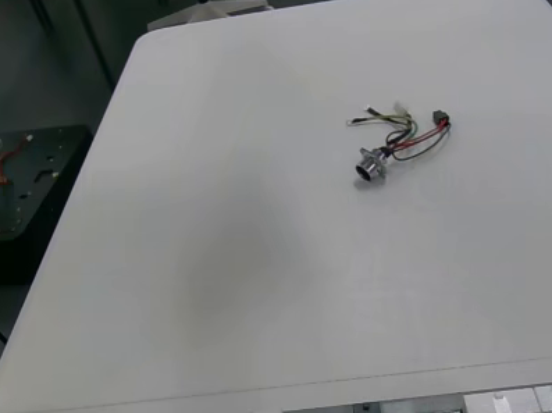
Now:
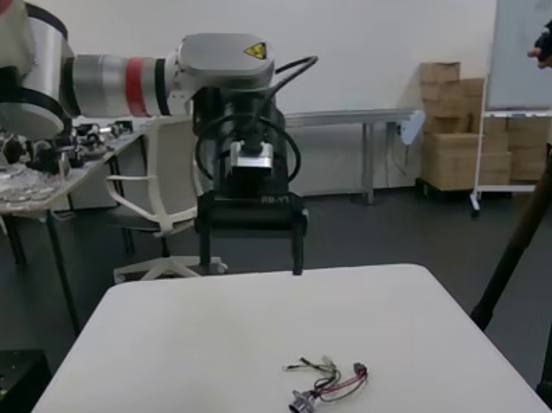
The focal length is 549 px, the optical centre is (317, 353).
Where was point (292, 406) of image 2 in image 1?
[360, 168]
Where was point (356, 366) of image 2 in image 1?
[436, 115]
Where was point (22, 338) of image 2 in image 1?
[65, 115]
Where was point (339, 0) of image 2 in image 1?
out of view
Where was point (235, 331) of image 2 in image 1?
[288, 80]
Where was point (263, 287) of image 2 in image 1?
[318, 21]
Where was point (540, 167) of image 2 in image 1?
out of view
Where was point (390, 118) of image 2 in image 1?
out of view
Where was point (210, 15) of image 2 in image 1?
out of view
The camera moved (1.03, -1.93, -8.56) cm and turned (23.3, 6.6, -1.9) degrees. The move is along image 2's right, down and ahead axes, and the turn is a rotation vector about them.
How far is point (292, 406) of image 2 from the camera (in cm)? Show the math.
In image 1: (360, 168)
Lens distortion: small
With the camera's turn undone = (360, 168) rotated by (-23.3, -6.6, 1.9) degrees = (297, 399)
Parallax in y = 399 − 406 = -7 px, too small to triangulate
Estimated depth ≈ 74.9 cm
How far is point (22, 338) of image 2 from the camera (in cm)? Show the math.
In image 1: (65, 115)
Lens distortion: small
With the camera's turn undone = (65, 115) rotated by (-23.3, -6.6, 1.9) degrees = (15, 337)
Parallax in x = 15 − 22 = -7 px, too small to triangulate
Estimated depth ≈ 276.4 cm
